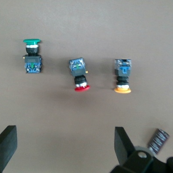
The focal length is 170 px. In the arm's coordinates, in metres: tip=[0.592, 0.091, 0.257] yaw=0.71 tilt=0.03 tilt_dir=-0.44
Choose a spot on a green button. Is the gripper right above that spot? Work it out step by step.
Green button: pixel (32, 57)
Going straight down, the gripper lands at: (71, 78)
Offset right in the picture ≈ -0.089 m
Offset up in the picture ≈ 0.058 m
Picture right, in the arm's axes = (cos(yaw), sin(yaw)) = (cos(0.71), sin(0.71)) = (0.758, 0.652)
Picture up, in the arm's axes = (-sin(yaw), cos(yaw)) = (-0.652, 0.758)
Move = offset right * picture right + offset up * picture up = -0.089 * (0.758, 0.652) + 0.058 * (-0.652, 0.758) = (-0.105, -0.014) m
Target = tip + move = (0.592, 0.091) + (-0.105, -0.014) = (0.487, 0.077) m
Distance to move = sqrt((-0.105)^2 + (-0.014)^2) = 0.106 m
Lined up (within 0.02 m)? 0.106 >= 0.02, so no
